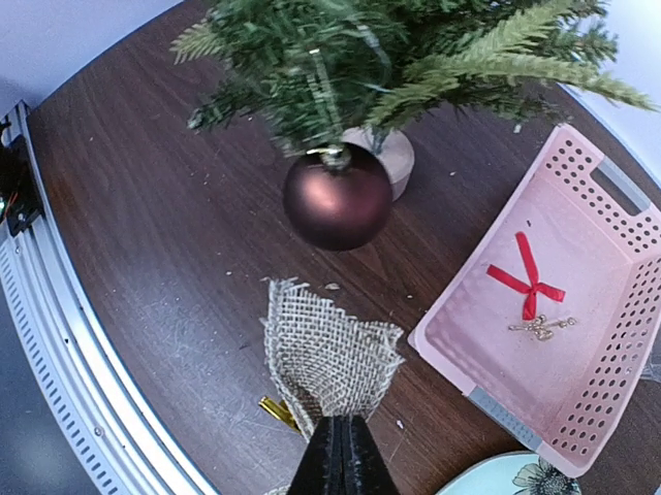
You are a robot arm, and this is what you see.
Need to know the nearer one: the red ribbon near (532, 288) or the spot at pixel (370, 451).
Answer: spot at pixel (370, 451)
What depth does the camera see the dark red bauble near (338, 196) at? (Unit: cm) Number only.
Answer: 13.8
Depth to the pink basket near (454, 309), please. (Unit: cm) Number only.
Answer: 32.7
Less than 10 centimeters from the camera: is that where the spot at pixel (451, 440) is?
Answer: no
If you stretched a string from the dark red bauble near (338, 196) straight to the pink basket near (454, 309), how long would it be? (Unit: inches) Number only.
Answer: 9.3
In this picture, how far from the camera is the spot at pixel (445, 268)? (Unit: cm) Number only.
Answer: 34.4
